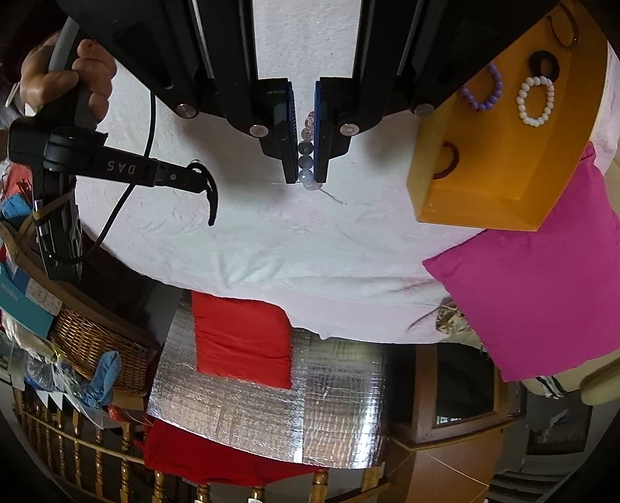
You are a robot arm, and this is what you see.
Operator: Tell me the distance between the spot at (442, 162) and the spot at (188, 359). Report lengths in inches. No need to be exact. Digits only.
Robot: 44
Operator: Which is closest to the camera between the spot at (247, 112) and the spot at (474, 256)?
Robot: spot at (247, 112)
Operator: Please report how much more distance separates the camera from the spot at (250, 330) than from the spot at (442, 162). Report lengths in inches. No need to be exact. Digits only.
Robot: 21
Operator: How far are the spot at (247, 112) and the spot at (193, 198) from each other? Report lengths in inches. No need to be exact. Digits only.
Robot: 13
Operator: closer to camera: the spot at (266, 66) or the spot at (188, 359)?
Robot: spot at (266, 66)
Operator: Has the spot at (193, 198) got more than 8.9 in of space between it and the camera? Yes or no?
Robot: yes
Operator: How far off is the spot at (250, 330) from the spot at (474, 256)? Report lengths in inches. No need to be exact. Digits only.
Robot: 28
